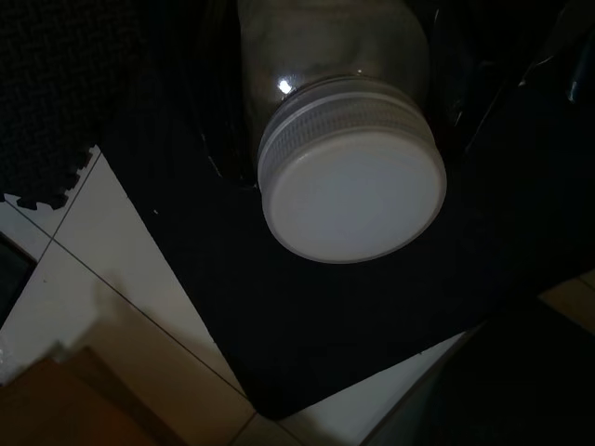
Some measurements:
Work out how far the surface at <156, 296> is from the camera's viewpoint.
Roughly 793 mm.

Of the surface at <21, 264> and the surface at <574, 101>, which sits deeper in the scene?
The surface at <21, 264>.

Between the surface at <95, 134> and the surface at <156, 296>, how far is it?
Roughly 358 mm.

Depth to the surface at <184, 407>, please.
Roughly 812 mm.

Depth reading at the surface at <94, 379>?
Roughly 806 mm.

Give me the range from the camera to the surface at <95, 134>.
Roughly 739 mm.

